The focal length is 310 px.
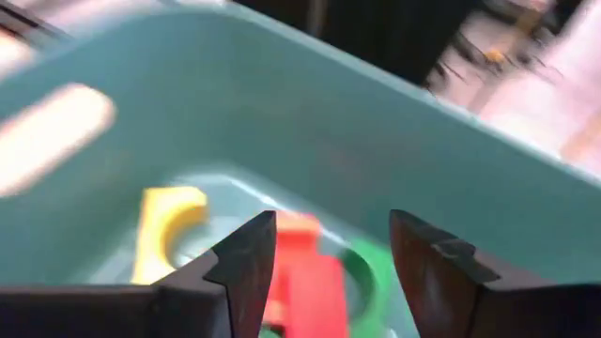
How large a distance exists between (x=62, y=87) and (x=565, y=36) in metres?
3.24

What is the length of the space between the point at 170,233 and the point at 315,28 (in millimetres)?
1177

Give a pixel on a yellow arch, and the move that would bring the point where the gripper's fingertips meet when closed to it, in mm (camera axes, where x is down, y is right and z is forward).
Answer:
[165, 221], offset (11, -91, 70)

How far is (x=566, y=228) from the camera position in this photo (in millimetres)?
136

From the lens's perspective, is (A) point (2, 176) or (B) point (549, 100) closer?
(A) point (2, 176)

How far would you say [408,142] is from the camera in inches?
5.79

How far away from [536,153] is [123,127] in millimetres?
199

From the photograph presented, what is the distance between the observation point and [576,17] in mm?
2063

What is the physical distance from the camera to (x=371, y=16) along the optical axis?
109.9 centimetres

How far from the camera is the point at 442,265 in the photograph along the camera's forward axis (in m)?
0.07

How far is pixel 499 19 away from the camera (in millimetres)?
2194

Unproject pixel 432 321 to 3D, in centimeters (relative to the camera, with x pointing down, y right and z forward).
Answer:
(3.8, 3.3, 7.6)

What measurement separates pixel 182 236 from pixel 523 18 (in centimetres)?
273.9

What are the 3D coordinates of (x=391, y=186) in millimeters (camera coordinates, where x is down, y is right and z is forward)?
(9, 50, 172)

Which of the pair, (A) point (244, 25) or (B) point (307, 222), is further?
(B) point (307, 222)

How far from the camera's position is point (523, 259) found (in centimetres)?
15.9

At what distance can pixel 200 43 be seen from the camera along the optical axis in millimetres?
156

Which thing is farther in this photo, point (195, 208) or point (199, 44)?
point (195, 208)
